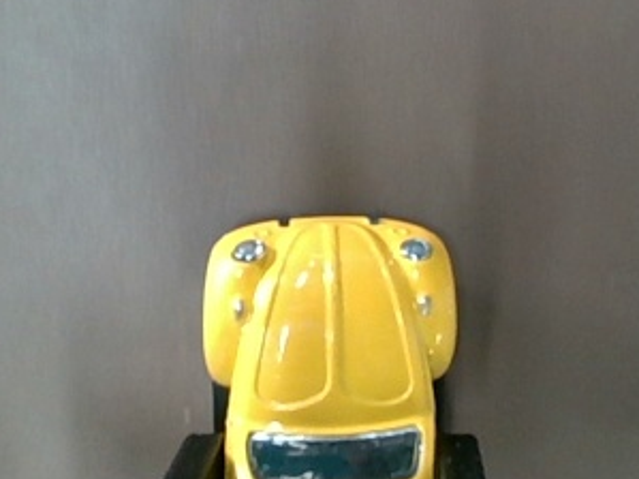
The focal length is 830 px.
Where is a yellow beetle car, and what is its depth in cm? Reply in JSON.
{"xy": [328, 311], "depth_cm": 14.0}
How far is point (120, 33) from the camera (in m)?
0.160
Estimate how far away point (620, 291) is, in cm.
17.3
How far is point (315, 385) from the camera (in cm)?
13.8
